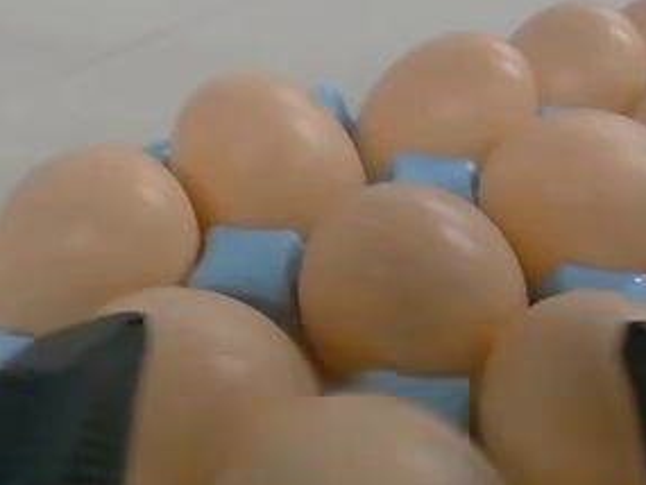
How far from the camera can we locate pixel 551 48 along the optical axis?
223 millimetres

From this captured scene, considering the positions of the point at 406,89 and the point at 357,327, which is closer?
the point at 357,327

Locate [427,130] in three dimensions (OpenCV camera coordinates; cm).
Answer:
(2.2, -2.4, 19.3)

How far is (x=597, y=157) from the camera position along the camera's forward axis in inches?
6.63

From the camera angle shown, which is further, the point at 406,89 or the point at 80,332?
the point at 406,89

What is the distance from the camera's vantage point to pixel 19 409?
0.250 feet

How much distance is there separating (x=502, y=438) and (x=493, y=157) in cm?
7.5

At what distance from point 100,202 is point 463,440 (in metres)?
0.081

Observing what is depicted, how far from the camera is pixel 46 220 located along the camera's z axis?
0.509ft

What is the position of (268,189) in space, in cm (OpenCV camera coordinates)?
(-1.0, -1.0, 17.1)

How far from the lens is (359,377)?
0.482 ft

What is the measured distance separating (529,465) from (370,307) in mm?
40

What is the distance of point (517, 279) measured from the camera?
156 millimetres

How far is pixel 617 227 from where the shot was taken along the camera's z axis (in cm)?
16.5

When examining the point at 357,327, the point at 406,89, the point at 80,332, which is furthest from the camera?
the point at 406,89

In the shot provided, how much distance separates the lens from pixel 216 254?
0.165 meters

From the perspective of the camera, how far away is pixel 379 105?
20.1 centimetres

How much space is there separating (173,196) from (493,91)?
7.3cm

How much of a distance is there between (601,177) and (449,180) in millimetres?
31

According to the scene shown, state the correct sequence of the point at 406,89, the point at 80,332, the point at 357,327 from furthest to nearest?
the point at 406,89
the point at 357,327
the point at 80,332

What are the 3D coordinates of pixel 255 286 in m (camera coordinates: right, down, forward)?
(-0.012, 0.008, 0.159)

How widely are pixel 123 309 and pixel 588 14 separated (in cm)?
14.9

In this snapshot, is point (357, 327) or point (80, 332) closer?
point (80, 332)
